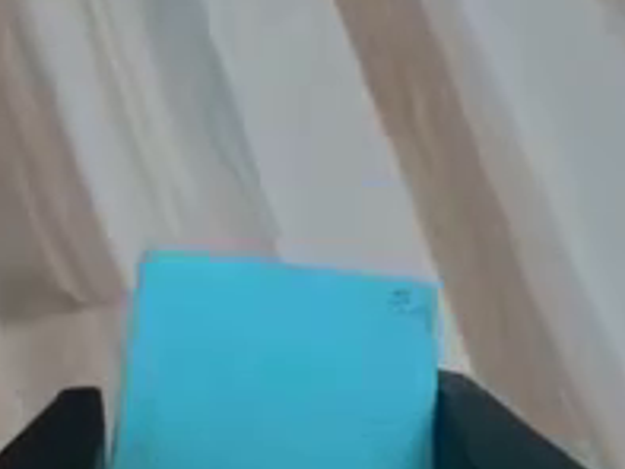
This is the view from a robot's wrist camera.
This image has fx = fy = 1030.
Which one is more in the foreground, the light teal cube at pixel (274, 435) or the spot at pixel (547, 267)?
the light teal cube at pixel (274, 435)
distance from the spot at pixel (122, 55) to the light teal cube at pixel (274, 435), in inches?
9.8 in
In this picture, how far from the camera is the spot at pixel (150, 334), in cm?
9.7 cm
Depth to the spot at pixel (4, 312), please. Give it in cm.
28.1 cm
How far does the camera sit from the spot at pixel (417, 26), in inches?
14.0 in
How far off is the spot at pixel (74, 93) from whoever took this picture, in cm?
31.4 cm
